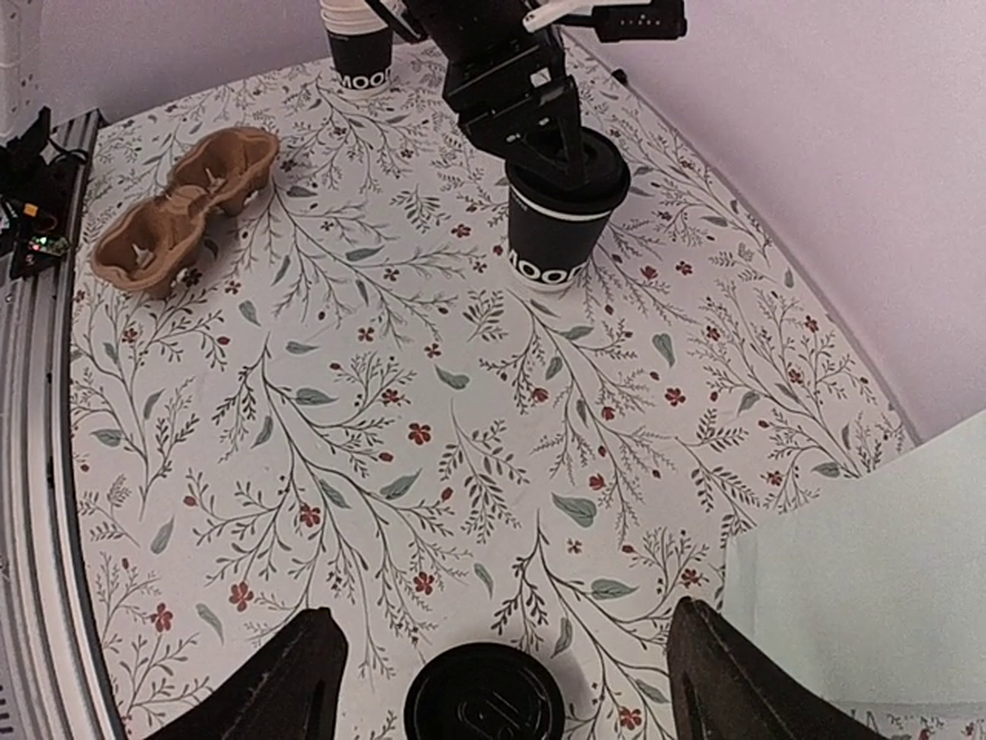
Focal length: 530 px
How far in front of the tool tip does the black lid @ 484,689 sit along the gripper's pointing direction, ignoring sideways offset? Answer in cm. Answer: 10.2 centimetres
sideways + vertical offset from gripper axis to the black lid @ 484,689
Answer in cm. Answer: 0.7 centimetres to the left and 20.2 centimetres down
